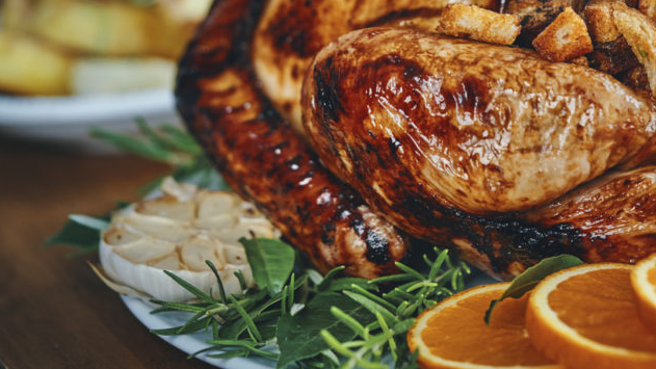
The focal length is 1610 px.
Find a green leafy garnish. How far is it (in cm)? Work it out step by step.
Location: (533, 279)
Edges: (483, 315), (576, 256)
Apparent size = √((576 − 483)² + (315 − 256)²) = 110 px
Physical size ≈ 3.6 cm
Distance from the camera = focal length × physical size / apparent size = 1610 × 3.6 / 110 = 52.7 cm
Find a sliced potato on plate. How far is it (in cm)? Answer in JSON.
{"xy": [16, 62], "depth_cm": 74.3}
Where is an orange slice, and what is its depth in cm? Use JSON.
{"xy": [598, 323], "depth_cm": 50.6}
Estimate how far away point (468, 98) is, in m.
0.533
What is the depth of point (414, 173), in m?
0.546
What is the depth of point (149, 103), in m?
0.713
